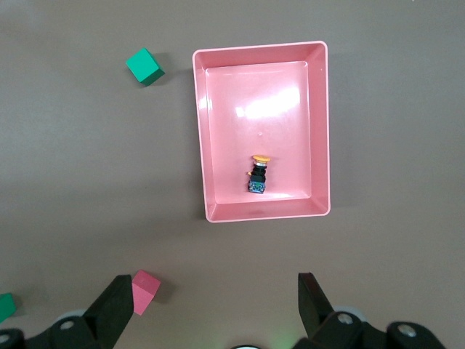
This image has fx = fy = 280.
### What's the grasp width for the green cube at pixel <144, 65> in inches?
2.2

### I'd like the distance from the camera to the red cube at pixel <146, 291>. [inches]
24.8

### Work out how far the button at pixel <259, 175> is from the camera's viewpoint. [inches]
23.7

